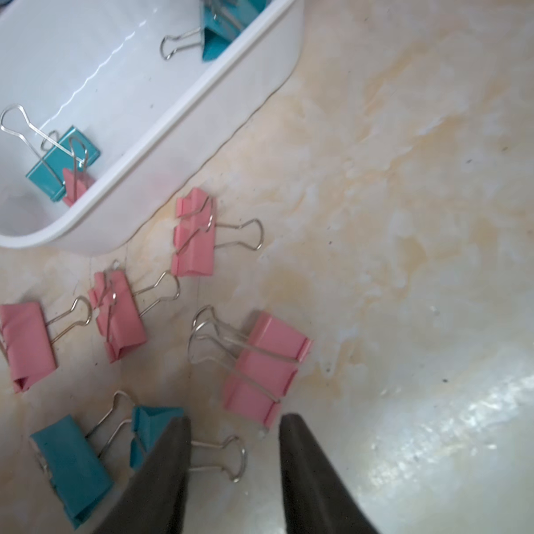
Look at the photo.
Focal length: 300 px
Question: Relative to where the hand is now, is the pink clip at (x=275, y=345) left or right?
[a] left [b] right
Answer: b

Question: How far are the tips of the gripper jaws from the teal binder clip at (x=46, y=173)?
[a] 33.8 centimetres [b] 50.8 centimetres [c] 22.4 centimetres
Answer: c

Question: Where along the depth axis is the pink clip at (x=275, y=345), counting from the camera?
[a] 31.5 centimetres [b] 4.0 centimetres [c] 8.0 centimetres [d] 15.9 centimetres
Answer: d

